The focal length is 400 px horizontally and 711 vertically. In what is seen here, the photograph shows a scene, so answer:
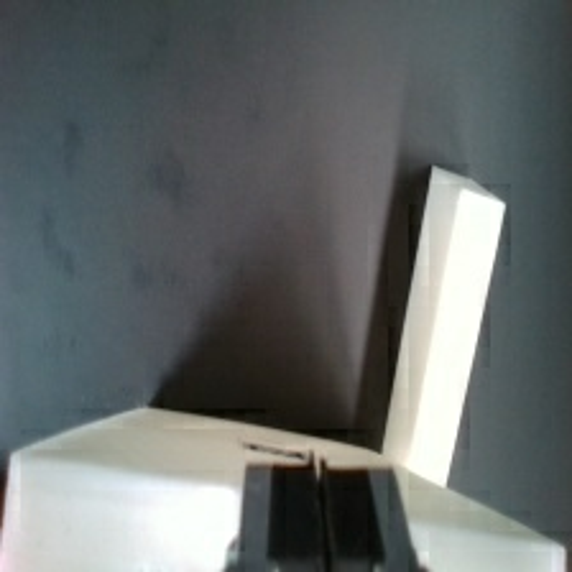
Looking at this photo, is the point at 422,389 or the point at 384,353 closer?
the point at 422,389

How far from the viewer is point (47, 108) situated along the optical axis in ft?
0.590

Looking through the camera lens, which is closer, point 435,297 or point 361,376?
point 435,297

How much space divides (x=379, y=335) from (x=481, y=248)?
2.23 inches

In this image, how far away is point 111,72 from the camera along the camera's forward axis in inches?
7.07

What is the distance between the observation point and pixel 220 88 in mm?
184

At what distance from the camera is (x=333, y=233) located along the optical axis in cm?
20.0

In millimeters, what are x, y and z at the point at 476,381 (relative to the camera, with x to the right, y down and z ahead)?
(102, 31, 222)

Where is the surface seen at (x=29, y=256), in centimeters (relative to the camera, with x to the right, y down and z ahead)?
(-12.3, -0.7, 19.1)

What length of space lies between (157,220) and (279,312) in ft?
0.212

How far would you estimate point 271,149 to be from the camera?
0.626 ft

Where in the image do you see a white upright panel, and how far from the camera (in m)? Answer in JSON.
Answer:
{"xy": [448, 320], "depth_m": 0.181}

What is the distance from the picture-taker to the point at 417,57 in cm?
18.8

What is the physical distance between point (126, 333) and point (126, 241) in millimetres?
27

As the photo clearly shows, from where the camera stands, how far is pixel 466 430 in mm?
227

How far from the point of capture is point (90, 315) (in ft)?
0.653
